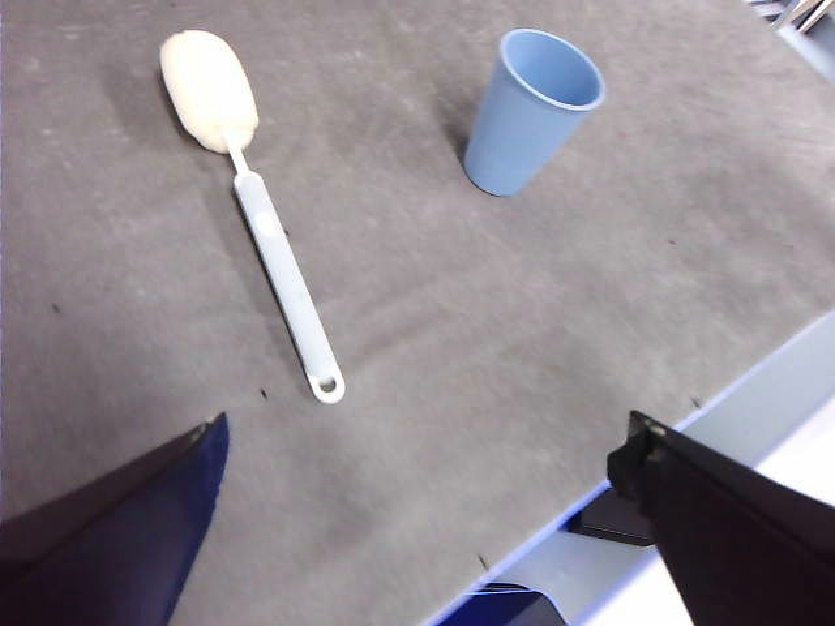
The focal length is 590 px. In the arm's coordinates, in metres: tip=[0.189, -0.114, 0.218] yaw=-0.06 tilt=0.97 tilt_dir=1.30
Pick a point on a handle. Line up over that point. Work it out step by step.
Handle: at (317, 357)
Spot straight below the gripper: (305, 588)
Error right in the image ~ -0.008 m, after correcting for the viewing angle (in raw pixels, the point is right of the landing spot)
Error up in the image ~ 0.124 m
Image right, in the arm's axes = (cos(yaw), sin(yaw)) = (cos(-0.06), sin(-0.06)) = (0.998, -0.060)
Image up, in the arm's axes = (-sin(yaw), cos(yaw)) = (0.060, 0.998)
Move = error right * image right + error up * image up = -0.008 * (0.998, -0.060) + 0.124 * (0.060, 0.998) = (-0.001, 0.124) m
New position = tip + move = (0.189, -0.114) + (-0.001, 0.124) = (0.188, 0.010) m
Distance to move = sqrt((-0.001)**2 + 0.124**2) = 0.124 m
Lined up already (within 0.02 m)? 0.124 >= 0.02, so no
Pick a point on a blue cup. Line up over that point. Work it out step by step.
Blue cup: at (523, 133)
Spot straight below the gripper: (305, 588)
Error right in the image ~ 0.117 m
Error up in the image ~ 0.301 m
Image right, in the arm's axes = (cos(yaw), sin(yaw)) = (cos(-0.06), sin(-0.06)) = (0.998, -0.060)
Image up, in the arm's axes = (-sin(yaw), cos(yaw)) = (0.060, 0.998)
Move = error right * image right + error up * image up = 0.117 * (0.998, -0.060) + 0.301 * (0.060, 0.998) = (0.135, 0.293) m
New position = tip + move = (0.189, -0.114) + (0.135, 0.293) = (0.324, 0.179) m
Distance to move = sqrt(0.135**2 + 0.293**2) = 0.323 m
Lined up already (within 0.02 m)? 0.323 >= 0.02, so no
